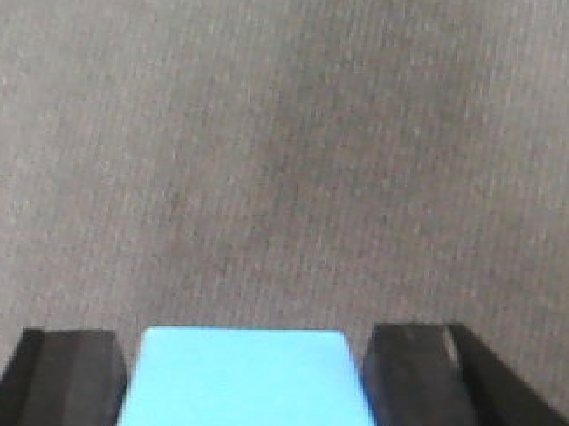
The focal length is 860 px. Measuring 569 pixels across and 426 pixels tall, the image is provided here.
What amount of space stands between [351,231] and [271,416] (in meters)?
0.146

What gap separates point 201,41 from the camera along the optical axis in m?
0.243

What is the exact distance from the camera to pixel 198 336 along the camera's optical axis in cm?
11.0

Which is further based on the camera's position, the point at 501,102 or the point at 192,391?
the point at 501,102

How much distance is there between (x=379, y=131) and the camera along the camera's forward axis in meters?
0.240

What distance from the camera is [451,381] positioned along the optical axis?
10.0 centimetres

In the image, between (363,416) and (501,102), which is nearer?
(363,416)

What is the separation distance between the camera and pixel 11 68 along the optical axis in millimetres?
243

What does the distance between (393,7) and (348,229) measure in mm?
64

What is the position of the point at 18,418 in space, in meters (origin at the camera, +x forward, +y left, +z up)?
(0.093, 0.028, -0.022)

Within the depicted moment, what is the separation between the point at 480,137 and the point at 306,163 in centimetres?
4.8

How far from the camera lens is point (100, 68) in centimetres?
24.3

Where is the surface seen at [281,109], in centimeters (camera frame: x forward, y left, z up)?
(24.1, 0.1, 2.9)

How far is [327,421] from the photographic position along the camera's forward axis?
95mm

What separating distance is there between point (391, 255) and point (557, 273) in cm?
4.4

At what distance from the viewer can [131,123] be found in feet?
0.793

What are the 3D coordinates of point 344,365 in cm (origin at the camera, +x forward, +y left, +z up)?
(10.6, -0.7, -1.8)

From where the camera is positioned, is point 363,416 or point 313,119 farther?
point 313,119

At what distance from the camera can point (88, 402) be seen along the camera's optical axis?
95 mm

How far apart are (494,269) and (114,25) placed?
0.413 ft

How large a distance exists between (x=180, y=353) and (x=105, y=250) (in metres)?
0.139
